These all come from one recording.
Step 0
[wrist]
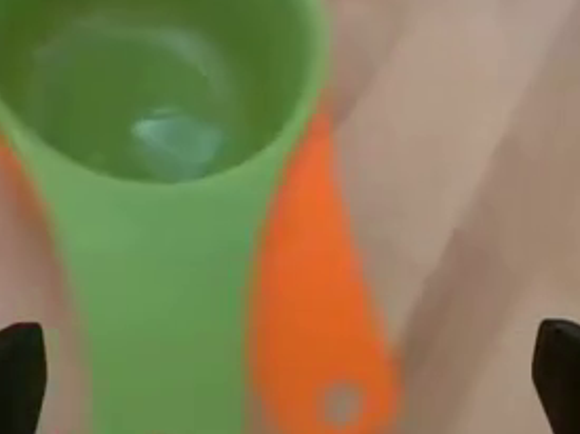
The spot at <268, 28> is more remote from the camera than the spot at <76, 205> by four centimetres.
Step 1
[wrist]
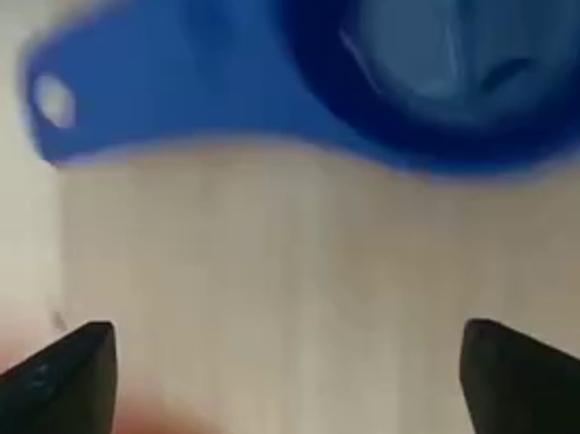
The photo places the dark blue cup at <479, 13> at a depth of sixteen centimetres.
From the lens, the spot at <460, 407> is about seventeen centimetres away.
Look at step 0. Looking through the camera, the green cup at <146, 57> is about nineteen centimetres away.
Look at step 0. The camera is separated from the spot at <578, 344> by ten centimetres.
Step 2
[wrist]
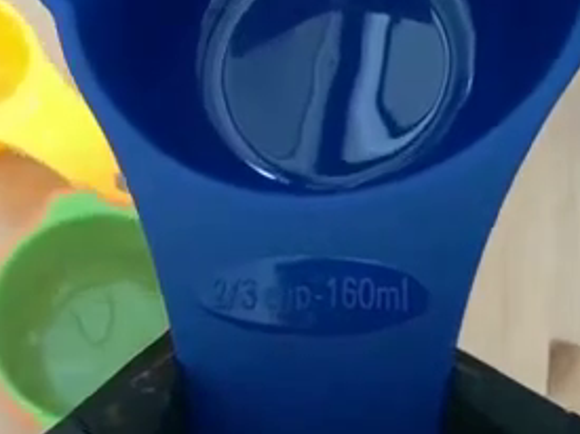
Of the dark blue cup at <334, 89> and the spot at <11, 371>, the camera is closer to the dark blue cup at <334, 89>.
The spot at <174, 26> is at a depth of eleven centimetres.
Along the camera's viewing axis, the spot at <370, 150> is eleven centimetres out.
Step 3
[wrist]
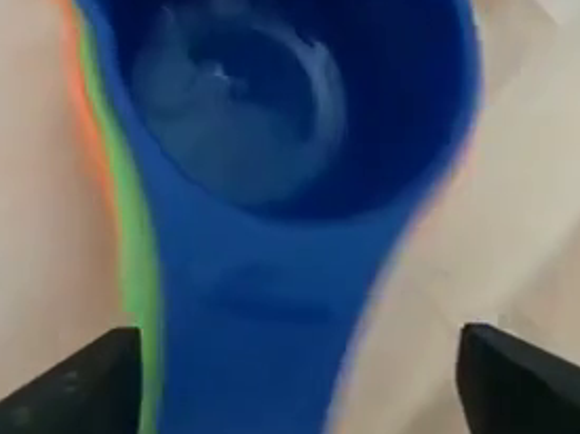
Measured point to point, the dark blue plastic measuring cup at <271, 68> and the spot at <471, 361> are ten centimetres apart.
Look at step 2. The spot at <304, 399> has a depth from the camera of nine centimetres.
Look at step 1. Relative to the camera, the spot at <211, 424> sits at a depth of eighteen centimetres.
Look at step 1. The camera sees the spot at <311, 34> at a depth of seventeen centimetres.
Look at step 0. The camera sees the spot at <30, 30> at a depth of sixteen centimetres.
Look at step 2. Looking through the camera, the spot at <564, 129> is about thirty-eight centimetres away.
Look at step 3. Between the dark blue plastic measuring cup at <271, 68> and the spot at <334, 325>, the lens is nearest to the spot at <334, 325>.
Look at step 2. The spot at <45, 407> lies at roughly twenty-two centimetres from the camera.
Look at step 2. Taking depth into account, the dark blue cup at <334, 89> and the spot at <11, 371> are sixteen centimetres apart.
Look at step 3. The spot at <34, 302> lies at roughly sixteen centimetres from the camera.
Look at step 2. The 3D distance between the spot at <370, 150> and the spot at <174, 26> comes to four centimetres.
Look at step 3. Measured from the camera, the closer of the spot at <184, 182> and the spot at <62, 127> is the spot at <184, 182>.
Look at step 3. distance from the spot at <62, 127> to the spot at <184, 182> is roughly seven centimetres
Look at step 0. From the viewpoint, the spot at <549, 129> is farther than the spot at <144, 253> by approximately eleven centimetres.
